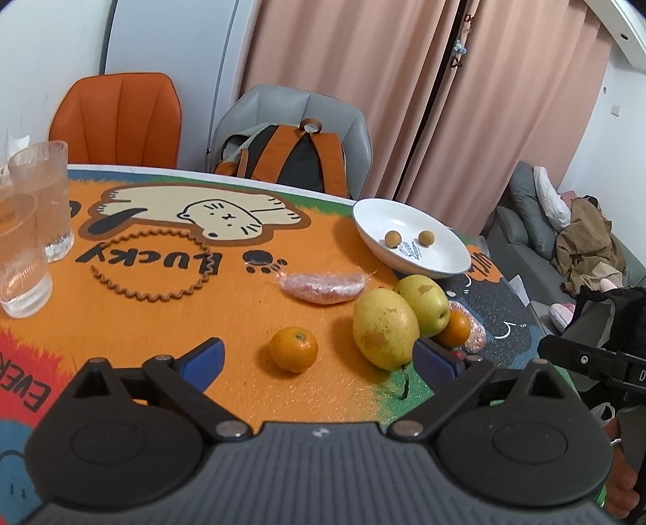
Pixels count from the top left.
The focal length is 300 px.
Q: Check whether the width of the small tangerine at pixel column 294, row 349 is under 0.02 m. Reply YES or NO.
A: NO.
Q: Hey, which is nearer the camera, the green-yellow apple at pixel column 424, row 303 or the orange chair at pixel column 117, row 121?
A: Looks like the green-yellow apple.
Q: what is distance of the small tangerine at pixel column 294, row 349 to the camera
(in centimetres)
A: It's 22.8 cm away.
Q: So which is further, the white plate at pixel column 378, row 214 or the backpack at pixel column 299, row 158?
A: Looks like the backpack.
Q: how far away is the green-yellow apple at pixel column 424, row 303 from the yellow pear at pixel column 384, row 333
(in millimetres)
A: approx 65 mm
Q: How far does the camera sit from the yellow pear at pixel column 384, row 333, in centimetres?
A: Somewhere near 24.6 cm.
